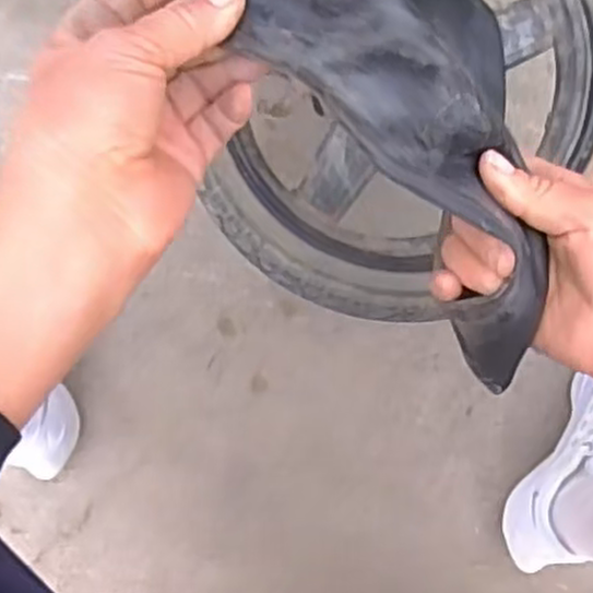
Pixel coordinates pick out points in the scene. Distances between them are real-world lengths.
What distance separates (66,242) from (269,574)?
574 millimetres

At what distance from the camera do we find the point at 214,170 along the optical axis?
59.3cm

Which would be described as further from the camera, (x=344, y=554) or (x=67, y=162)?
(x=344, y=554)

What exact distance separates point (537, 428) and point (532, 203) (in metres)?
0.47

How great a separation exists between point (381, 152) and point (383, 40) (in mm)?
46

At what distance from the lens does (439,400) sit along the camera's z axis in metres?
0.79

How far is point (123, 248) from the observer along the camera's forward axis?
0.30 m

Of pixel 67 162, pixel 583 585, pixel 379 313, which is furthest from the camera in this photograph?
pixel 583 585

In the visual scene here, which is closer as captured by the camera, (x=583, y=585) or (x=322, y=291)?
(x=322, y=291)

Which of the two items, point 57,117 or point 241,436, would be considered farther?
point 241,436

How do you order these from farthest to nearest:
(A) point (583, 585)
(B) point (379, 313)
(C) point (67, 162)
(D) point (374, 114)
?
(A) point (583, 585), (B) point (379, 313), (D) point (374, 114), (C) point (67, 162)

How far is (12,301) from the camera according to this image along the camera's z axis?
0.922ft

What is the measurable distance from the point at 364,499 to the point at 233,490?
0.415 ft

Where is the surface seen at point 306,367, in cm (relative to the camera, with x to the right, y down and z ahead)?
(1.0, 6.9, 79.3)

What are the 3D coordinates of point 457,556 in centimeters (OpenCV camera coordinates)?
(15.7, 25.5, 78.1)

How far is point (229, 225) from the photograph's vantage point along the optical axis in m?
0.60

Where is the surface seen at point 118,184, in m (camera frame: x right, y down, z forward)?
(-0.062, -0.039, 0.300)

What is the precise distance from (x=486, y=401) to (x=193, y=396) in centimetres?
28.2

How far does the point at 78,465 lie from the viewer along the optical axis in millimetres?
788

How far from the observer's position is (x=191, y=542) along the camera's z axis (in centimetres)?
78.7

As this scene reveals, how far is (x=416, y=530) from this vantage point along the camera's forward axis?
78.5 centimetres

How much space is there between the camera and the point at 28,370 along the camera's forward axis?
289mm

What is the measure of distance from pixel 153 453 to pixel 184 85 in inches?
19.71
